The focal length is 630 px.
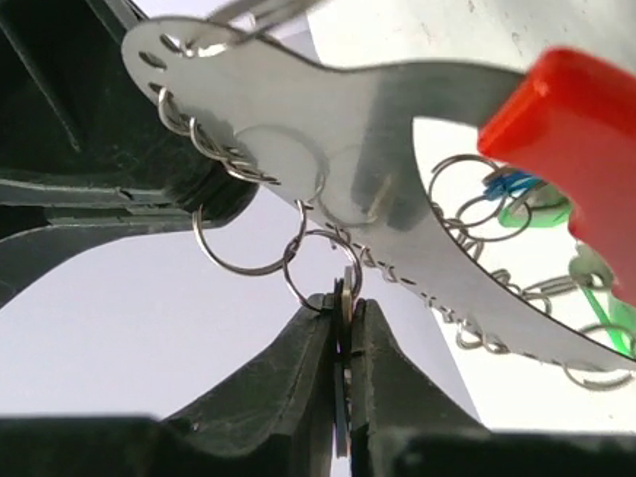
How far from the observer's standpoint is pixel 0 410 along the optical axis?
738 millimetres

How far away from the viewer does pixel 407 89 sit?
82mm

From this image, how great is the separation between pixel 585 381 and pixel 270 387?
0.705 feet

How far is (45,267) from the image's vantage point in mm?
192

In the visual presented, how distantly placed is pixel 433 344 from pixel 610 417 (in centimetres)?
46.8

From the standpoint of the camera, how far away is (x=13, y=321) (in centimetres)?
78.3

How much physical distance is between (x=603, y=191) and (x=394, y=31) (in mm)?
324

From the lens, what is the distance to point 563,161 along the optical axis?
0.07 metres

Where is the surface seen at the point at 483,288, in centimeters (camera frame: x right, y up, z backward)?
(3.5, -1.1, -13.2)

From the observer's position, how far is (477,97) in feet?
0.25

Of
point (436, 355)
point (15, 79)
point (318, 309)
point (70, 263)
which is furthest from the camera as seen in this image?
point (70, 263)

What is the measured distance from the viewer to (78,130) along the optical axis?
14.2 cm

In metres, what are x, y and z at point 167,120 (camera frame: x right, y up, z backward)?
(-0.026, 0.021, -0.114)

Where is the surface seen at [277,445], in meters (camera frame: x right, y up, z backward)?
(-0.004, -0.021, -0.065)

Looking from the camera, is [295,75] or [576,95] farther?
[295,75]

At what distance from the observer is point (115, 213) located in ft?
0.49

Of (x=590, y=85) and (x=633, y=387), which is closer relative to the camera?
(x=590, y=85)

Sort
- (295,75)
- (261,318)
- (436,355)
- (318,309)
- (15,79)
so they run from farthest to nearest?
1. (261,318)
2. (436,355)
3. (15,79)
4. (318,309)
5. (295,75)

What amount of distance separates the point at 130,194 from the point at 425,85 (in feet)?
0.24

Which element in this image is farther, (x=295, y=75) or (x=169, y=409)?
(x=169, y=409)

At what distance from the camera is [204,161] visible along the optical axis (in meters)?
0.12

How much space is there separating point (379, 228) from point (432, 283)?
24 millimetres
